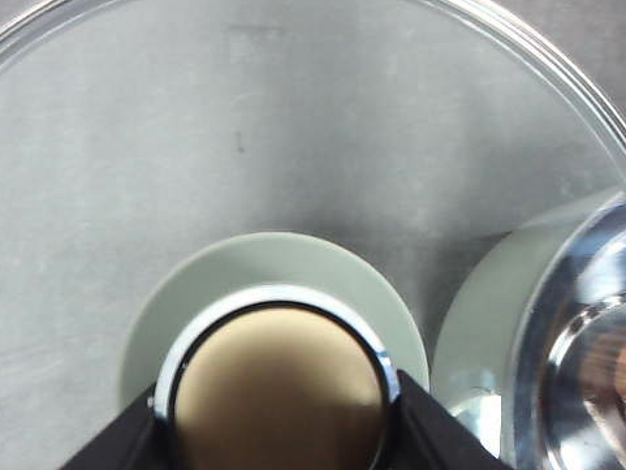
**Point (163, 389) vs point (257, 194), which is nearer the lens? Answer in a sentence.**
Measured from the camera, the closer of point (163, 389) and point (257, 194) is point (163, 389).

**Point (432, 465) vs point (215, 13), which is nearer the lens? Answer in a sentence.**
Measured from the camera, the closer of point (432, 465) and point (215, 13) is point (432, 465).

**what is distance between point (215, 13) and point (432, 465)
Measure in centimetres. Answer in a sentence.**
The real-world distance between point (215, 13) and point (432, 465) is approximately 40.3 centimeters.

